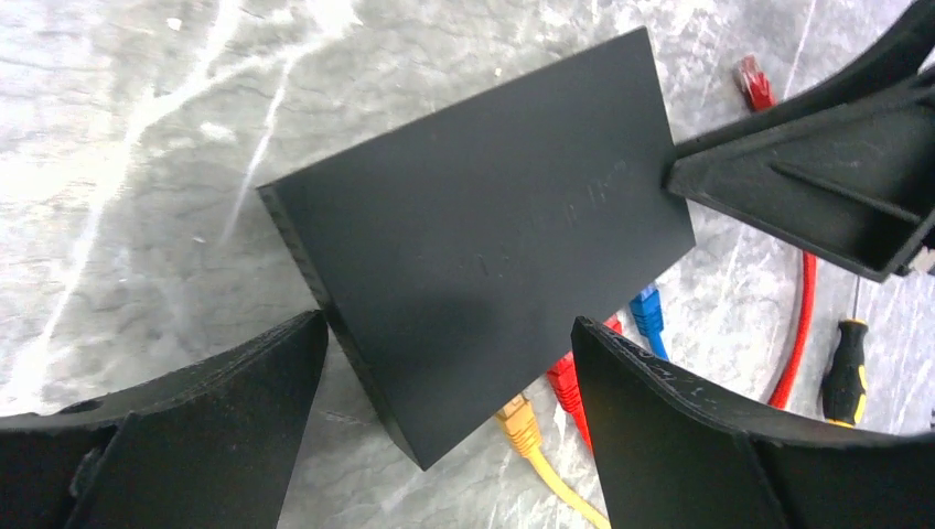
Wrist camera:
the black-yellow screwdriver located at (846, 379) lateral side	right
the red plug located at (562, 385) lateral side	right
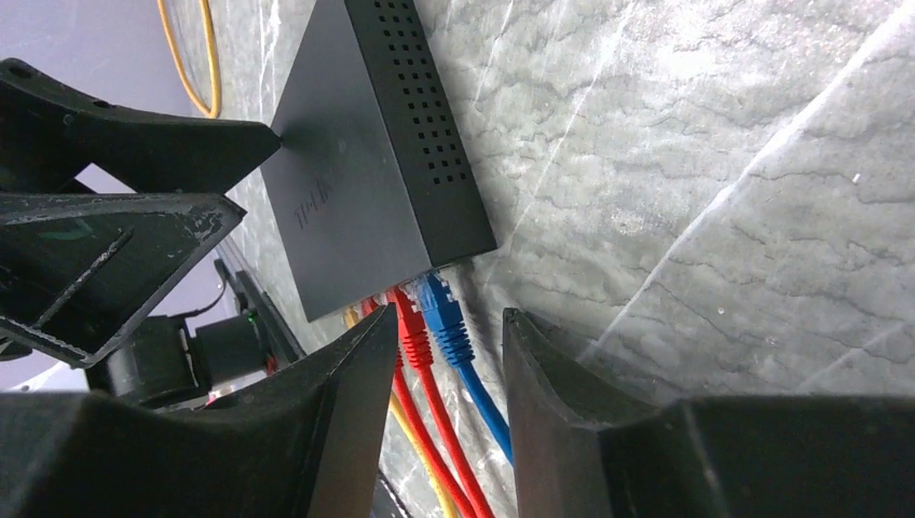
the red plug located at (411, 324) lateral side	left
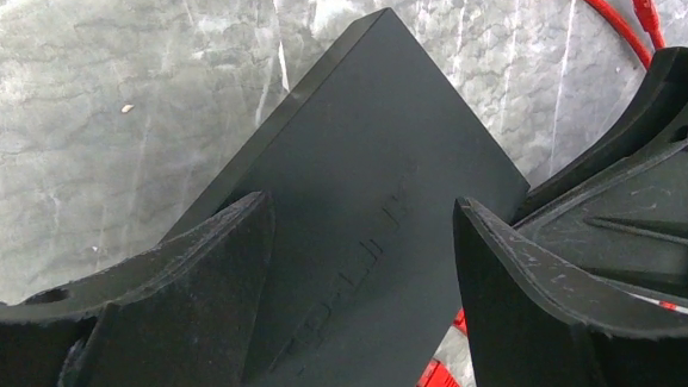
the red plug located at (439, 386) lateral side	right
